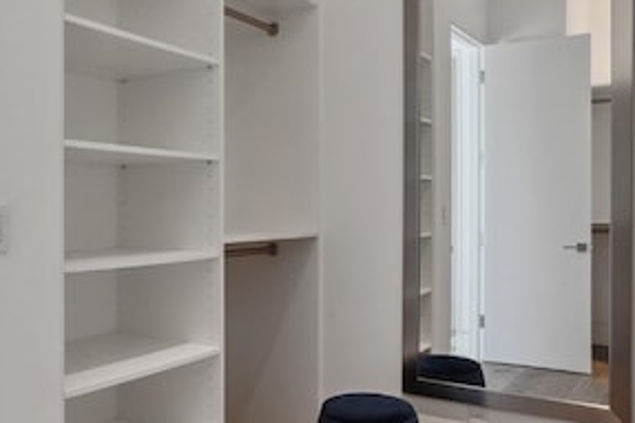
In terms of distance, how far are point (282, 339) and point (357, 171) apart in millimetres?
833

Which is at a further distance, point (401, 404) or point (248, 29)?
point (248, 29)

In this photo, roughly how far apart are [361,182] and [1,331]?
1611mm

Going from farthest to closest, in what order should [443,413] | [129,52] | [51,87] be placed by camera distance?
1. [443,413]
2. [129,52]
3. [51,87]

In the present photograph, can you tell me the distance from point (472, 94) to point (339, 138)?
581 mm

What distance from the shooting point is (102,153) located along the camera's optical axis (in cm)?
200

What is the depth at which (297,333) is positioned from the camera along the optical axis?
2927mm

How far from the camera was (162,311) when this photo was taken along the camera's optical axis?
2.44m

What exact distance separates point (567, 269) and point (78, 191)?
6.02 ft

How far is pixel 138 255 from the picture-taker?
2120 millimetres

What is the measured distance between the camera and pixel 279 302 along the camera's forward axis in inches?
117

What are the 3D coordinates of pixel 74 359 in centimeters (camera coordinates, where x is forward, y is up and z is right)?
(212, -49, -80)

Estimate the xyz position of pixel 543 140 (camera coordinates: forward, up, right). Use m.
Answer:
(2.49, 0.27, 0.84)

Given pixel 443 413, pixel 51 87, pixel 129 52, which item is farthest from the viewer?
pixel 443 413

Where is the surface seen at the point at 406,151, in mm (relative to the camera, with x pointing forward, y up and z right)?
(2701, 245, 356)

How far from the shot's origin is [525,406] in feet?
8.05

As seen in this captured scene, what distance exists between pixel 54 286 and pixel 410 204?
148 centimetres

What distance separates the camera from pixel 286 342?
2.95m

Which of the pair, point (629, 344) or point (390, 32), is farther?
point (390, 32)

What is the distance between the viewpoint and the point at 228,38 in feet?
10.1

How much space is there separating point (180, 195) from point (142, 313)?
0.49 metres

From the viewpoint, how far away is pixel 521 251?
257 cm
